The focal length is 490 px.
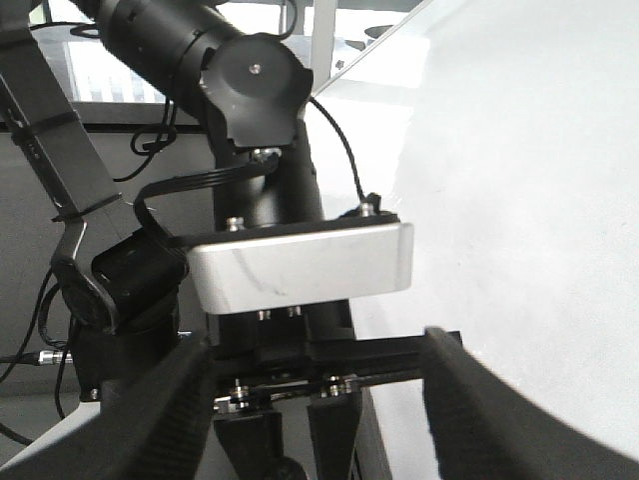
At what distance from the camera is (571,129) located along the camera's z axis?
0.393 meters

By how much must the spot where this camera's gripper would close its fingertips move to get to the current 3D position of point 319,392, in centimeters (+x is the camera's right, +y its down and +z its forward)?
(-0.2, 3.6, 8.7)

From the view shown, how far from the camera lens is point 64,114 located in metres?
0.404

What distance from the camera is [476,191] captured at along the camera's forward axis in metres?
0.427

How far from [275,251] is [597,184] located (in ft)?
0.944

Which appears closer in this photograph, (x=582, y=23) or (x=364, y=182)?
(x=582, y=23)

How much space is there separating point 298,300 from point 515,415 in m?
0.090

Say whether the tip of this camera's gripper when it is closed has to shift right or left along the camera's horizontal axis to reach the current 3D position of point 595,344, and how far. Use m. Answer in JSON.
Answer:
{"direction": "right", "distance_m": 0.157}

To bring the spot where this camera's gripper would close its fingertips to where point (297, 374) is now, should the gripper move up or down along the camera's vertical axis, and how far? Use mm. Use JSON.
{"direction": "down", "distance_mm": 29}

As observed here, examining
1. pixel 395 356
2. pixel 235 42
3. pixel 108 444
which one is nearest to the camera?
pixel 108 444

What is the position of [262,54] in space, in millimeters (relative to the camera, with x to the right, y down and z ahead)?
(-30, -87, 243)

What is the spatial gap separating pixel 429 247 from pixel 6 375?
1.330ft

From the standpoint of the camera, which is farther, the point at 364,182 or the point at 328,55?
the point at 328,55

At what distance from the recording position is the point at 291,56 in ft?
0.816

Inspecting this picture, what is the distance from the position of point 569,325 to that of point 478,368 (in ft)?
0.809

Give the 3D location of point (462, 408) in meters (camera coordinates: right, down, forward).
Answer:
(0.025, 0.032, 0.089)

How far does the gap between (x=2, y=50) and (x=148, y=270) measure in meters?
0.205

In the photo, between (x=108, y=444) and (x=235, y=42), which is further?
(x=235, y=42)

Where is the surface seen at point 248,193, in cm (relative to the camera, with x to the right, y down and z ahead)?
(-3.4, -1.6, 22.2)

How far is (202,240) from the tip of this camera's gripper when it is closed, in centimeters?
6.2

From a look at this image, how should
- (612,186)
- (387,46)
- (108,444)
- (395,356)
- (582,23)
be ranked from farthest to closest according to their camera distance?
(387,46)
(582,23)
(612,186)
(395,356)
(108,444)

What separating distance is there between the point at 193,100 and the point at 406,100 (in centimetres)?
41.1

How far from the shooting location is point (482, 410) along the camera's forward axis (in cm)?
7.8

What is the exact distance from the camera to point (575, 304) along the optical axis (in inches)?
12.14

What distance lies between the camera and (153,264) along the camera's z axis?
445 mm

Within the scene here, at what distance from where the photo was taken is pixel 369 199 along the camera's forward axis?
182 mm

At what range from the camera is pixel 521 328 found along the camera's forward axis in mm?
323
